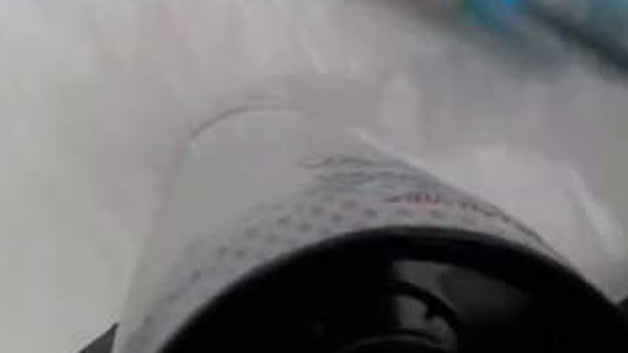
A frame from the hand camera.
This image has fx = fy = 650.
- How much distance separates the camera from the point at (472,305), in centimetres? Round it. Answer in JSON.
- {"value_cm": 7}
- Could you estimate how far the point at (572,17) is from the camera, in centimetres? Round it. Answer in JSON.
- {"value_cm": 19}
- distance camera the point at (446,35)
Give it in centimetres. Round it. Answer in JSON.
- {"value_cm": 22}
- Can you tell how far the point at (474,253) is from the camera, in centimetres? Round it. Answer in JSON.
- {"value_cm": 7}
